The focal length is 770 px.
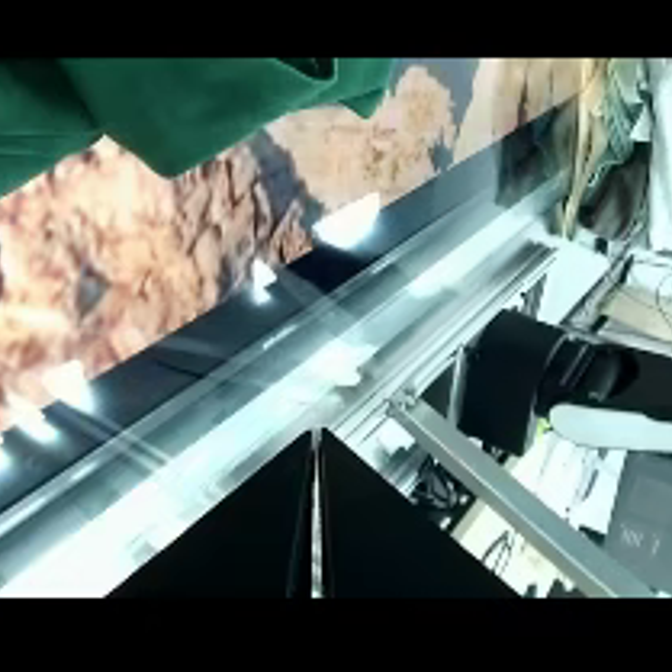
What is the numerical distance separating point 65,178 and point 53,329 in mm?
70

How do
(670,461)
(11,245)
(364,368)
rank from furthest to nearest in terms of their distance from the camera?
1. (670,461)
2. (364,368)
3. (11,245)

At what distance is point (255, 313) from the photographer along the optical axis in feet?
1.548

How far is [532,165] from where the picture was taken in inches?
30.66

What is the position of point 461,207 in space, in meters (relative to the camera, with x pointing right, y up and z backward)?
(0.108, 0.111, -0.671)

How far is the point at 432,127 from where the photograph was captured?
571 mm

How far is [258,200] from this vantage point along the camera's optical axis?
43.1cm

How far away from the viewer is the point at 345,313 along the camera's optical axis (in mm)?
563

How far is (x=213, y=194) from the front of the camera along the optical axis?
39.7 centimetres

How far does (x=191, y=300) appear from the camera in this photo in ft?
1.367

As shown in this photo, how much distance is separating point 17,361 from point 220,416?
0.163 m

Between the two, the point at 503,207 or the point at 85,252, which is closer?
the point at 85,252

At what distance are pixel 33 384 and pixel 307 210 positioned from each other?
0.662 ft

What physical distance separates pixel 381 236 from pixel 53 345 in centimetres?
28.4

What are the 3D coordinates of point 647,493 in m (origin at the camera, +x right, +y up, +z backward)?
(0.610, -0.309, -1.526)

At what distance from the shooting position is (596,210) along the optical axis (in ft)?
2.879

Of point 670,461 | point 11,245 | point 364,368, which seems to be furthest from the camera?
point 670,461

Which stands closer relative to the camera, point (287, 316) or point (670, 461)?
point (287, 316)

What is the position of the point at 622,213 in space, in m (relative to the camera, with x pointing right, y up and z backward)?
(0.317, 0.135, -0.864)

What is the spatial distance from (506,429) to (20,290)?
0.553 m

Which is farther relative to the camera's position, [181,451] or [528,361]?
[528,361]

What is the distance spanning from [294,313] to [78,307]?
0.598 feet

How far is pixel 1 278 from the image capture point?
1.013 ft
